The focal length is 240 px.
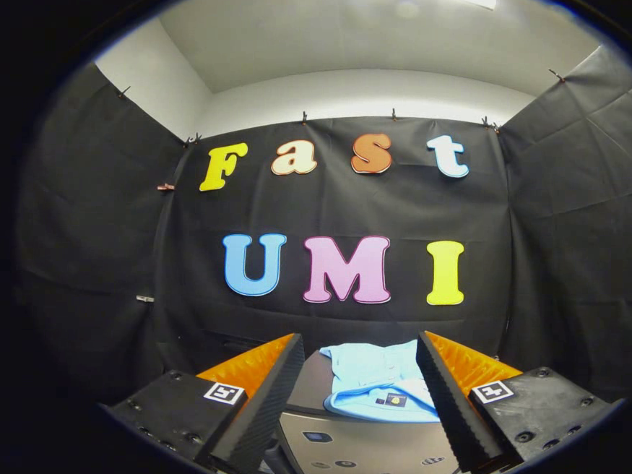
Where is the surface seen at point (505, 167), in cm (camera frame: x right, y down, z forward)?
(92.4, -41.5, 85.8)

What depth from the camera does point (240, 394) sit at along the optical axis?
0.07 m

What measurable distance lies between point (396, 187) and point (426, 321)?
2.179 ft

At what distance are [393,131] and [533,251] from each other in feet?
3.12

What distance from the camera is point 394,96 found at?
1.40m

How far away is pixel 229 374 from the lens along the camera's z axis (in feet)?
0.30

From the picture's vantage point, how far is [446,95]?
1318mm

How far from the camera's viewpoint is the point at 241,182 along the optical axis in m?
1.17

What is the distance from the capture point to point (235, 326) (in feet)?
3.14

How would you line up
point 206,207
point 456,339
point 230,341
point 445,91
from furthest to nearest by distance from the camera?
point 445,91 → point 206,207 → point 456,339 → point 230,341

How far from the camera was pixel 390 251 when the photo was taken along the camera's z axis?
0.91 m

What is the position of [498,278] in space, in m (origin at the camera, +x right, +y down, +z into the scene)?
(0.756, 0.204, 0.764)

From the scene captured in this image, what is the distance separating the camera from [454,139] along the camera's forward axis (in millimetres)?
975

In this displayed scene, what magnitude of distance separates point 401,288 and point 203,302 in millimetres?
910

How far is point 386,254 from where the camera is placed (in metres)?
0.91

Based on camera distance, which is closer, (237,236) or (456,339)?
(456,339)

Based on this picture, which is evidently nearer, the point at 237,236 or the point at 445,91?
the point at 237,236

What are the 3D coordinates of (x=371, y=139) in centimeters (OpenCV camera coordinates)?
(26.0, -56.7, 108.1)

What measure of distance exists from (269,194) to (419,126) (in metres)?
0.88

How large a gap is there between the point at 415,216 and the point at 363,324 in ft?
1.82

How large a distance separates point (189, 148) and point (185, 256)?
87.7 cm

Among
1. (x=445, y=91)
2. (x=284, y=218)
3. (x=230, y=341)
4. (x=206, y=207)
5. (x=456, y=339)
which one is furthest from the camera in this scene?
(x=445, y=91)
